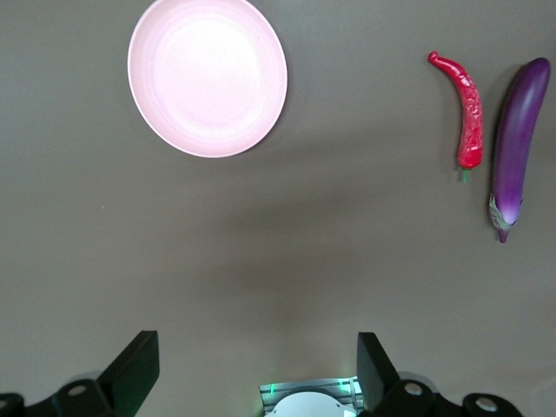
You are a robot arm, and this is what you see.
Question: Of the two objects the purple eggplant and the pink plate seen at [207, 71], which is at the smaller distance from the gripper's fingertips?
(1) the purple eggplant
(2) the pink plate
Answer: (2) the pink plate

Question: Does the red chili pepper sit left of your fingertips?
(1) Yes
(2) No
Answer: (2) No

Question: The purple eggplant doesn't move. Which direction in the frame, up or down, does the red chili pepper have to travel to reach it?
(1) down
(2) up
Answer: (2) up

